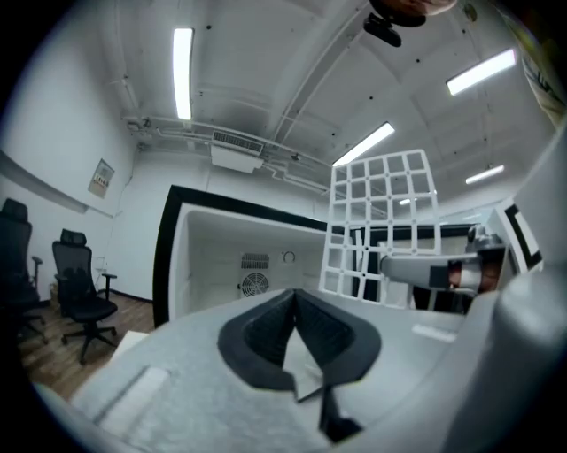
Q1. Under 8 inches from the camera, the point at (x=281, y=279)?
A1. No

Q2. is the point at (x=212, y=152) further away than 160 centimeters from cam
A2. Yes

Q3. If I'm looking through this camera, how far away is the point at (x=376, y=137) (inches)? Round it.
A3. Looks like 61 inches.

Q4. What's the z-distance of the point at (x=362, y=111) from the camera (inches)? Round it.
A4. Approximately 70 inches.

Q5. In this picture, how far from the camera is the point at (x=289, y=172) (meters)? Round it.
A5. About 2.88 meters.

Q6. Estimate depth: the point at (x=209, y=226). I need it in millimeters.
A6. Maybe 214 millimeters.

